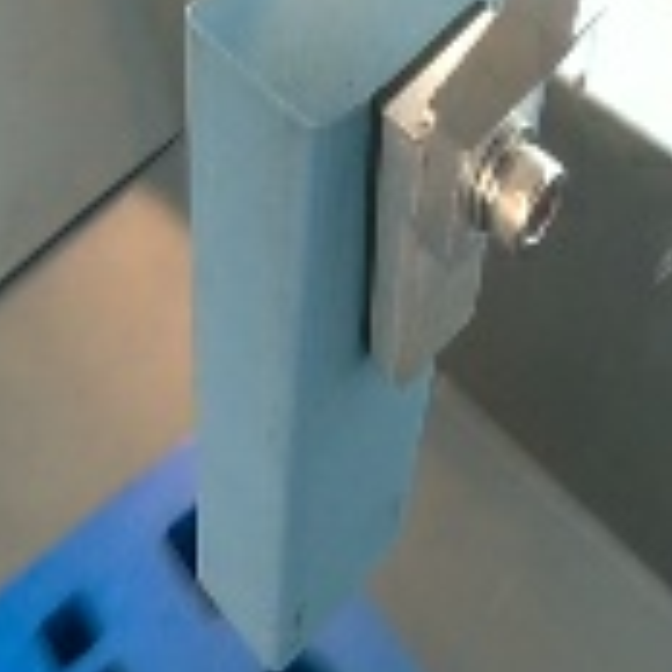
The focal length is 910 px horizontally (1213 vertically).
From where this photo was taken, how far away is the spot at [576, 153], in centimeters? 41.1 centimeters.
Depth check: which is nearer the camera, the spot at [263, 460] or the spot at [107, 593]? The spot at [263, 460].
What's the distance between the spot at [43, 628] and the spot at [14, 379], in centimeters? 15.7 centimeters.
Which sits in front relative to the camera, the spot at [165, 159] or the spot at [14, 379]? The spot at [14, 379].
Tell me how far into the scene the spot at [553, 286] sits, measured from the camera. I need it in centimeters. 44.6 centimeters.
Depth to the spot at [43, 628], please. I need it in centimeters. 39.0 centimeters.
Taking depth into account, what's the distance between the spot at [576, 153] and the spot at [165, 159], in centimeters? 29.5 centimeters.
